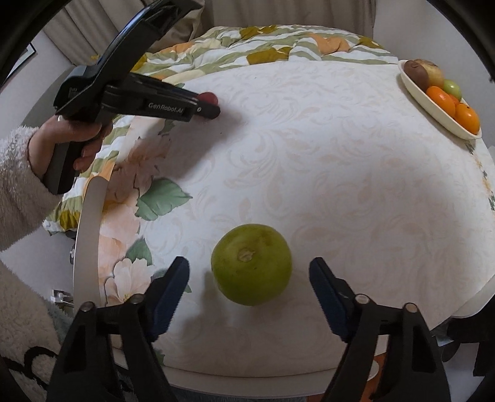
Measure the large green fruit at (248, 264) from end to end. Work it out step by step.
Physical size ≈ 4.7 cm
Edge pixels: (215, 279), (289, 248)
Apparent size = √((289 - 215)² + (279 - 248)²) = 80 px
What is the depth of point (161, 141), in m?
0.215
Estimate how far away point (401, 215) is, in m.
0.131
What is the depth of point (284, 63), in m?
0.239
